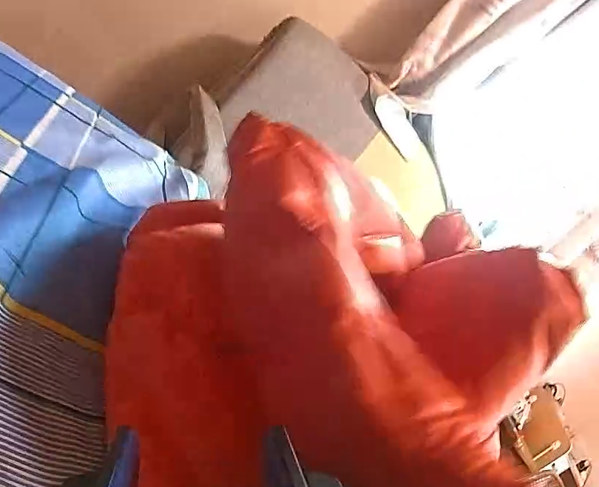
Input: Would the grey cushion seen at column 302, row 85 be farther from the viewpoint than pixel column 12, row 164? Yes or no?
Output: yes
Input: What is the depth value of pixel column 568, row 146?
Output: I'd estimate 1.57 metres.
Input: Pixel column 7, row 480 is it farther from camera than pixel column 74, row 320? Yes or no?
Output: no
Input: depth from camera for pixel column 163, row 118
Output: Somewhere near 1.28 metres.
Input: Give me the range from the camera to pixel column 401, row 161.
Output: It's about 1.32 metres away.
